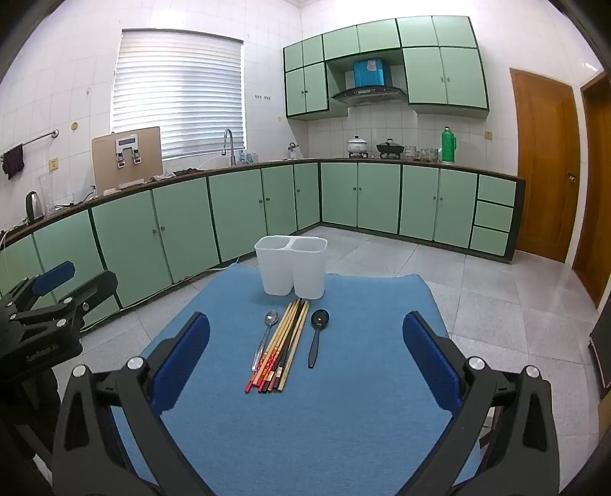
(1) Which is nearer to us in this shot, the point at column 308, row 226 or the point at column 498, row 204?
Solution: Comparing how far the point at column 308, row 226 and the point at column 498, row 204 are from the camera, the nearer is the point at column 498, row 204.
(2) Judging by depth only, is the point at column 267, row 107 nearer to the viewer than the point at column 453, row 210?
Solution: No.
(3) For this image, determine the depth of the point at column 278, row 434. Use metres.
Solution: Measured from the camera, the point at column 278, row 434 is 0.23 metres away.
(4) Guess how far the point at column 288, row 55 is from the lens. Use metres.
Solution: The camera is separated from the point at column 288, row 55 by 2.25 metres.
